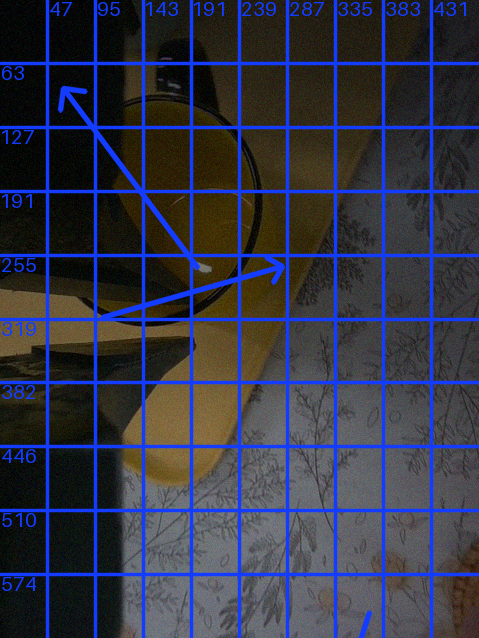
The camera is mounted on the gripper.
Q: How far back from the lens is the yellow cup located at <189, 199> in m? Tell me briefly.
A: Approximately 0.223 metres.
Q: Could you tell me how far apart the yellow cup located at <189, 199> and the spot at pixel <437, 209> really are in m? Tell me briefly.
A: Close to 0.135 metres.
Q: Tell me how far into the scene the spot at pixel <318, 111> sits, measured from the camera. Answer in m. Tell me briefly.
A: Estimated at 0.215 metres.
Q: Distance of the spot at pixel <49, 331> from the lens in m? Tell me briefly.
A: 0.254 metres.
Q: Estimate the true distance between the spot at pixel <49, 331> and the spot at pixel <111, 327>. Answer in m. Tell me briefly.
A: Looks like 0.046 metres.
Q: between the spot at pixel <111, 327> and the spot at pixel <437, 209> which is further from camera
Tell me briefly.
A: The spot at pixel <111, 327> is more distant.
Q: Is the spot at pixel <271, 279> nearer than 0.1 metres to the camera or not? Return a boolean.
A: False
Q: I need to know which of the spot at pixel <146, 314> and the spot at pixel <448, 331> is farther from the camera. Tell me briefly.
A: The spot at pixel <448, 331> is deeper.
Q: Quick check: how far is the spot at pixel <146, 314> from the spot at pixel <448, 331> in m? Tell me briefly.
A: Best guess: 0.154 metres.
